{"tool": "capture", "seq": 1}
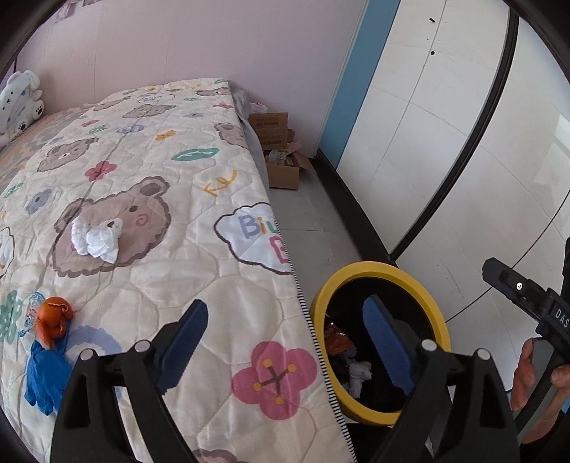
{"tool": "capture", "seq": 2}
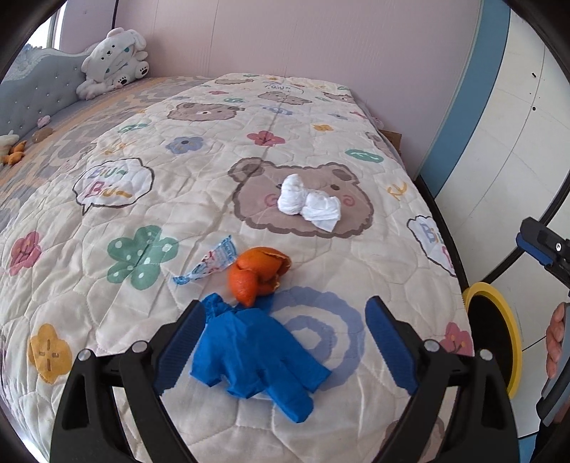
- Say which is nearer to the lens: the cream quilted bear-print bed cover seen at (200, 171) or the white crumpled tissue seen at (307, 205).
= white crumpled tissue
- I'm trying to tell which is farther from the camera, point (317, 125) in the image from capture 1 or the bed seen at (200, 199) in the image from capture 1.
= point (317, 125) in the image from capture 1
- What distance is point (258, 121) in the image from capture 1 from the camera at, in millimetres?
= 1186
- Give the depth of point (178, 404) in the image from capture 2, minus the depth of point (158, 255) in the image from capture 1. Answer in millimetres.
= -127
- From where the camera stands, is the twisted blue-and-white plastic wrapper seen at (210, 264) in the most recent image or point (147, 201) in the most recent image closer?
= twisted blue-and-white plastic wrapper seen at (210, 264) in the most recent image
